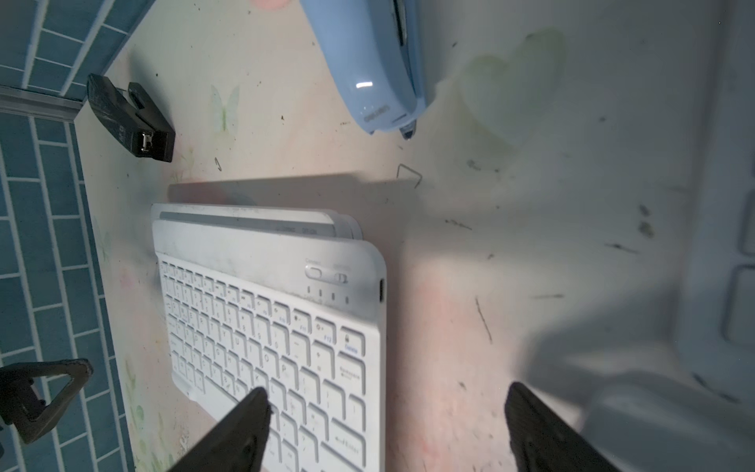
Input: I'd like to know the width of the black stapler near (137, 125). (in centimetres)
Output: Approx. 4.9 centimetres.
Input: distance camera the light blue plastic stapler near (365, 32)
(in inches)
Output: Approx. 3.4 inches.
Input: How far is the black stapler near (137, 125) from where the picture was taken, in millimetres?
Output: Approx. 236 millimetres.
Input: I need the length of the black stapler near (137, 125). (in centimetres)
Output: Approx. 10.1 centimetres.
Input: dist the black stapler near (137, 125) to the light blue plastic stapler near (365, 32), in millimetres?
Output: Approx. 262 millimetres.
